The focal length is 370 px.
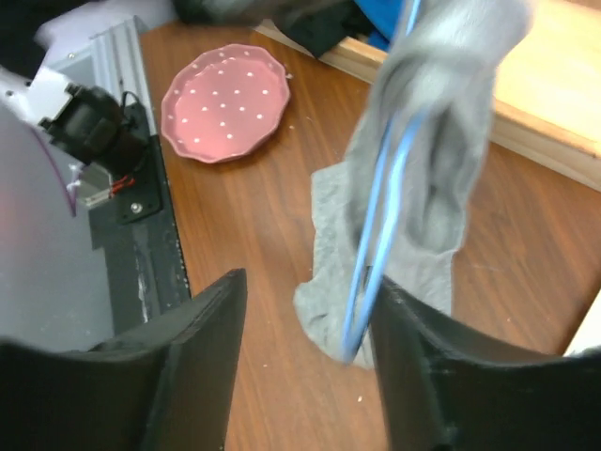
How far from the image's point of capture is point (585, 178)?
0.393m

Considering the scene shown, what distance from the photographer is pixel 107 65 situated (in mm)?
634

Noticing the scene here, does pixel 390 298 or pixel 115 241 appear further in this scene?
pixel 115 241

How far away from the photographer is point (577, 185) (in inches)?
15.84

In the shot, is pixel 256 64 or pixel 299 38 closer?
pixel 299 38

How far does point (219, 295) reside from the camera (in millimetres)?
111

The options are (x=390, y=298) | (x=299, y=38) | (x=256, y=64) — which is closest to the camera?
(x=390, y=298)

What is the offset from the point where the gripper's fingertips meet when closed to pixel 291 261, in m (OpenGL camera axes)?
(-0.019, -0.019, -0.303)

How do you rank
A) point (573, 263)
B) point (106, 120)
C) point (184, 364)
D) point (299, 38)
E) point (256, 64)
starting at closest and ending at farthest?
point (184, 364) < point (573, 263) < point (106, 120) < point (299, 38) < point (256, 64)

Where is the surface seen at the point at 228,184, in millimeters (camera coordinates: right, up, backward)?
(-109, 64, -507)

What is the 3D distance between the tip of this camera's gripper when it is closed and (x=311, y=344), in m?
0.289

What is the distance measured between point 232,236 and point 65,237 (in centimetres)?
26.4

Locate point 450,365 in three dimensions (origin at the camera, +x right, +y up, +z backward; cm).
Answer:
(2.4, -2.3, -6.2)

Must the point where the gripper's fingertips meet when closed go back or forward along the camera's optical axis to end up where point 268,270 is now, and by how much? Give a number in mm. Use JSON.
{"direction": "forward", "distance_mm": 307}

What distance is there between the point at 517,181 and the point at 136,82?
588 mm

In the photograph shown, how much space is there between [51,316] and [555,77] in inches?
28.33

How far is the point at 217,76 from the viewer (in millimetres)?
559

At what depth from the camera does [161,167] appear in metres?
0.540

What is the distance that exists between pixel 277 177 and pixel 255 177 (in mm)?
31

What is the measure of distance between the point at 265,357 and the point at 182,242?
0.190 metres

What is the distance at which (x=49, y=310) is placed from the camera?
50.4 cm

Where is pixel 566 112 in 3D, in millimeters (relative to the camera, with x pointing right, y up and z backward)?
(301, 138, -424)

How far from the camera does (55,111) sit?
0.405 metres

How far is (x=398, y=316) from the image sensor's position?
96 mm

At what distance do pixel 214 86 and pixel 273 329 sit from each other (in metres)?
0.368

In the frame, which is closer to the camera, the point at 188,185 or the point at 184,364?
the point at 184,364

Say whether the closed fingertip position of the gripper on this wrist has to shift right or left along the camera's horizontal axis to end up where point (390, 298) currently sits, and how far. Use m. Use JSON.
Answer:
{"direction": "right", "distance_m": 0.026}
